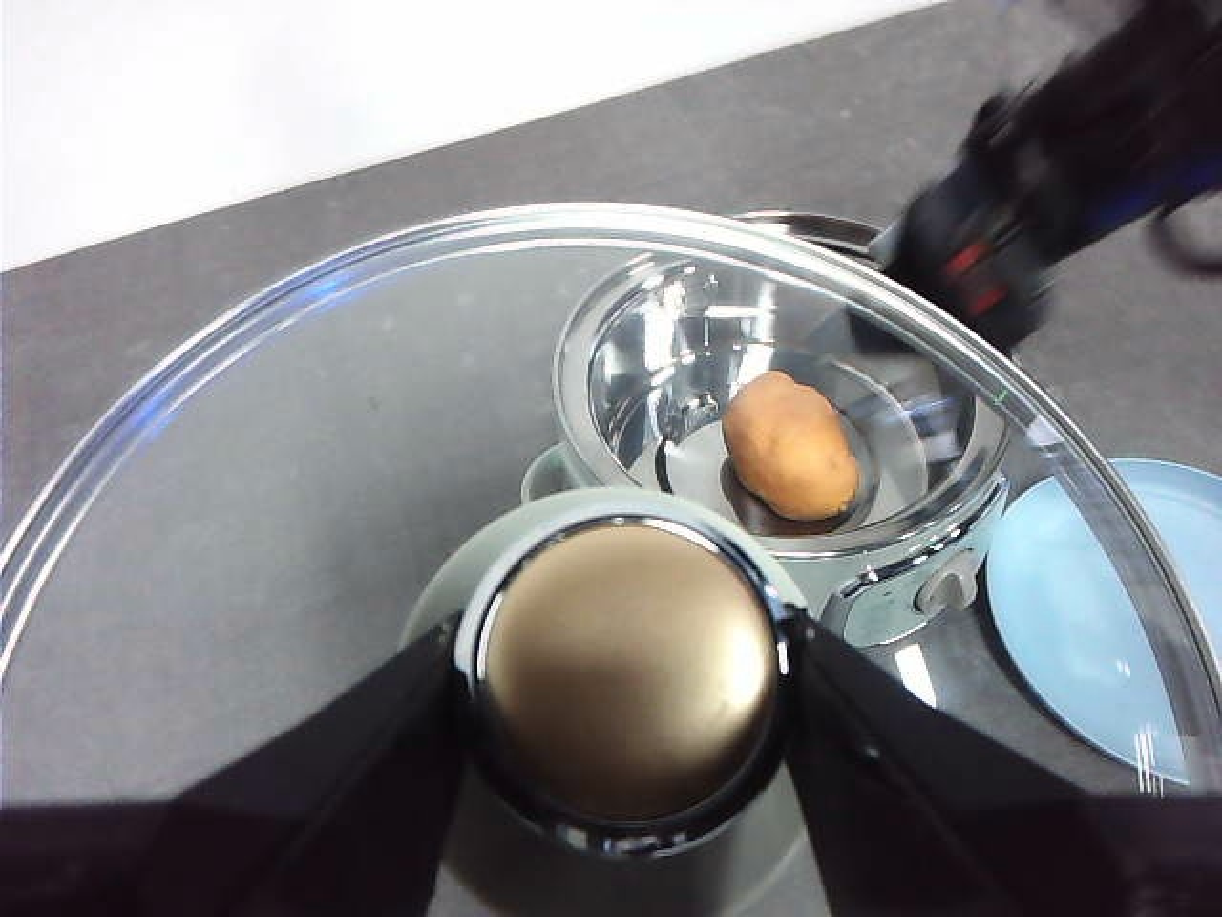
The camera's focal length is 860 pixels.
From the image, estimate how long the orange-brown potato near 787,444 really is. (in centimeters)
Answer:
8.8 cm
Measure the width of the orange-brown potato near 787,444 from the image. (in centimeters)
Answer:
6.1 cm
Distance from camera: which is greater, the lid near 226,554 or the orange-brown potato near 787,444?
Answer:
The lid
